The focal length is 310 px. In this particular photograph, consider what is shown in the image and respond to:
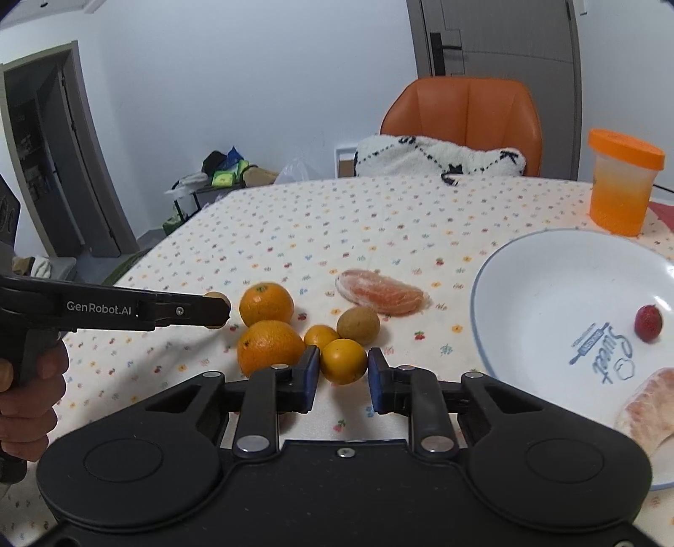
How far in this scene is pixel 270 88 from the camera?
1.524m

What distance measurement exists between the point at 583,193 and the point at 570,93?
140.2 centimetres

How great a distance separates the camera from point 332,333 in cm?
19.1

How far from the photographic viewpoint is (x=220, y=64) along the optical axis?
1468 mm

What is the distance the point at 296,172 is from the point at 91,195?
204.7 centimetres

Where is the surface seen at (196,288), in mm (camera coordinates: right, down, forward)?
(-151, 11, 294)

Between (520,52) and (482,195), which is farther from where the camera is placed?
(520,52)

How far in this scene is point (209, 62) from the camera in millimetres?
1466

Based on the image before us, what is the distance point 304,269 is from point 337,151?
60.38 inches

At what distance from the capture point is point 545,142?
1.317 meters

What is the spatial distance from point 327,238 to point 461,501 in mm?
306

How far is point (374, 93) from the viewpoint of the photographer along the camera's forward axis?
1.437 metres

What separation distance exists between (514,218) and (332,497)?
0.343m

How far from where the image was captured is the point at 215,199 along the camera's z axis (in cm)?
185.0

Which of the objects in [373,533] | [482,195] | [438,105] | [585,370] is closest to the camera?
[373,533]

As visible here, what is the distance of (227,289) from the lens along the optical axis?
283 mm

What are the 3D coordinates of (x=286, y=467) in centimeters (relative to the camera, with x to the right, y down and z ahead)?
(-1.1, 3.5, 5.0)

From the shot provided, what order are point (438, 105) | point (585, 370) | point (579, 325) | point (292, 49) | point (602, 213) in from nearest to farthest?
point (585, 370), point (579, 325), point (602, 213), point (438, 105), point (292, 49)

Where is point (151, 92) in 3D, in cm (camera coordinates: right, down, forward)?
(-138.7, -132.6, 163.8)

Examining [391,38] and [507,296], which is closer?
[507,296]

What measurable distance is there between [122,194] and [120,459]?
2918 millimetres

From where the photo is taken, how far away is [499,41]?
3.532 ft

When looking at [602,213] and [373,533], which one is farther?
[602,213]
